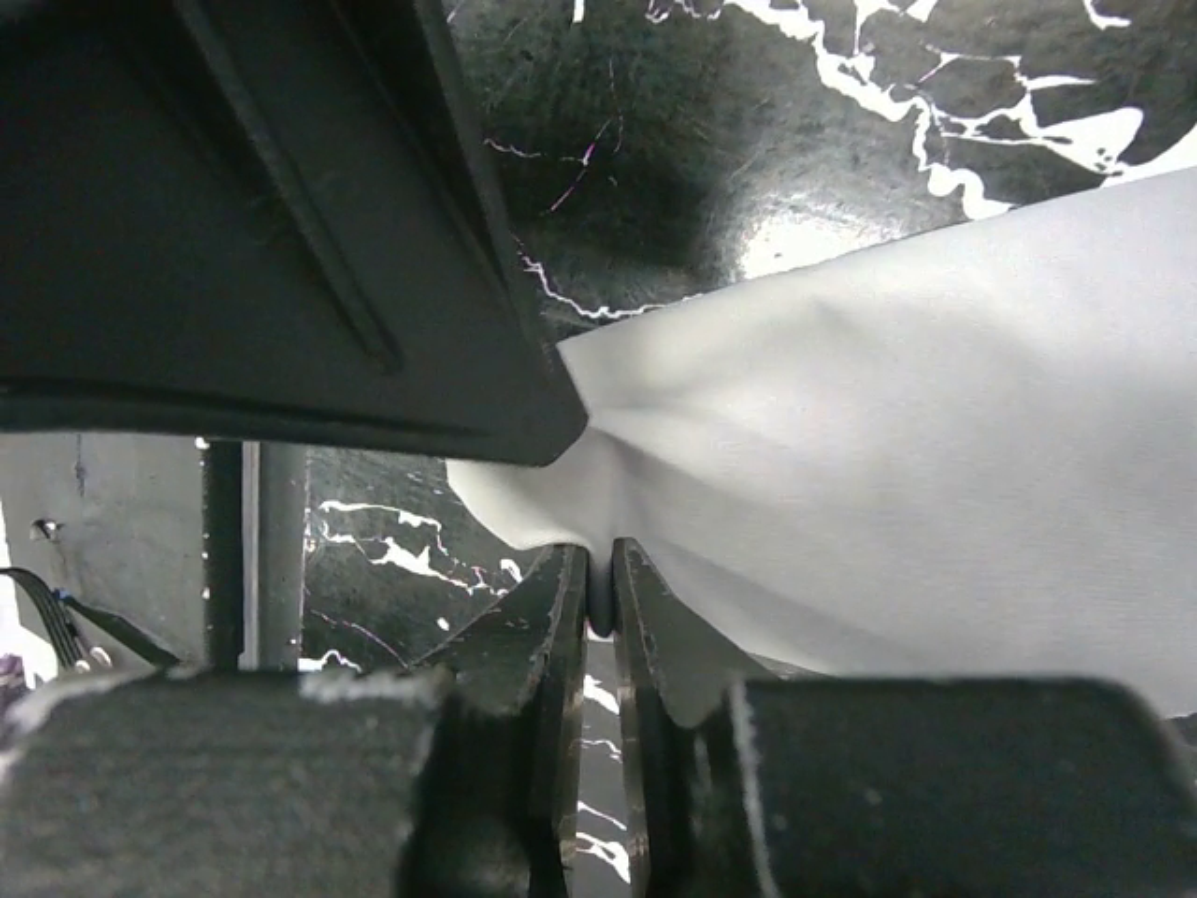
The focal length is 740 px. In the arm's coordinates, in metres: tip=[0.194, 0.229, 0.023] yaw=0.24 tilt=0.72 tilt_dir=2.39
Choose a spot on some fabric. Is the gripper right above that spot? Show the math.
Fabric: pixel (908, 457)
Where the gripper would land: (597, 552)
Error right in the picture ≈ 0.056 m
Error up in the picture ≈ 0.023 m
Picture right, in the arm's axes = (cos(yaw), sin(yaw)) = (cos(0.24), sin(0.24)) = (0.971, 0.238)
Picture up, in the arm's axes = (-sin(yaw), cos(yaw)) = (-0.238, 0.971)
Move = error right × picture right + error up × picture up = 0.056 × (0.971, 0.238) + 0.023 × (-0.238, 0.971) = (0.049, 0.036) m
New position = tip + move = (0.194, 0.229) + (0.049, 0.036) = (0.243, 0.265) m
Length of the move = √(0.049² + 0.036²) = 0.061 m
Lined up (within 0.02 m)? 0.061 ≥ 0.02, so no
